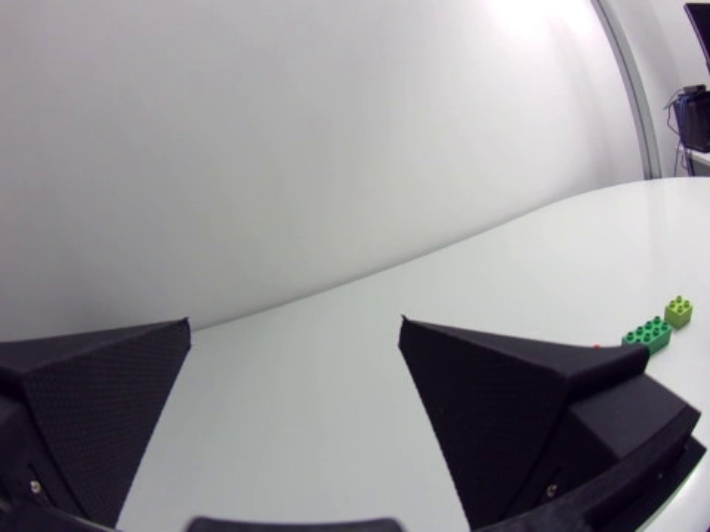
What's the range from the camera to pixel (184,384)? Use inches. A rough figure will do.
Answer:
20
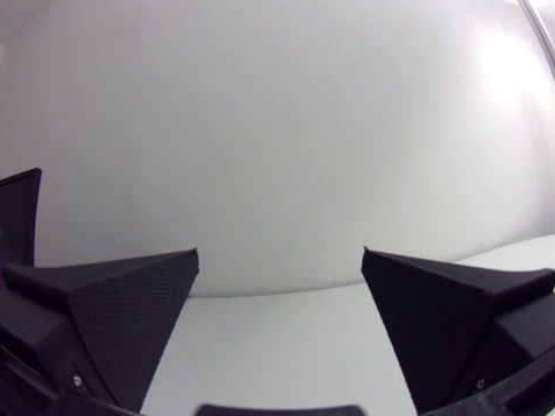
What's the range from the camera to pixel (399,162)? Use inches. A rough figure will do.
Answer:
29
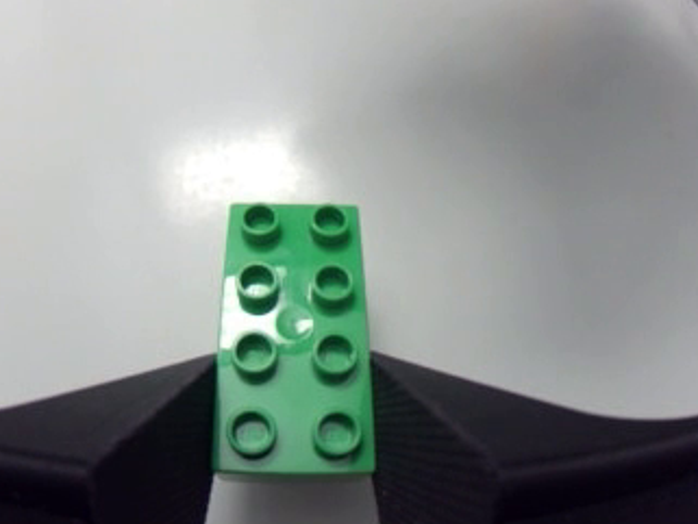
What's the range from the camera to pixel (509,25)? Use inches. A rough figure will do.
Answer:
8
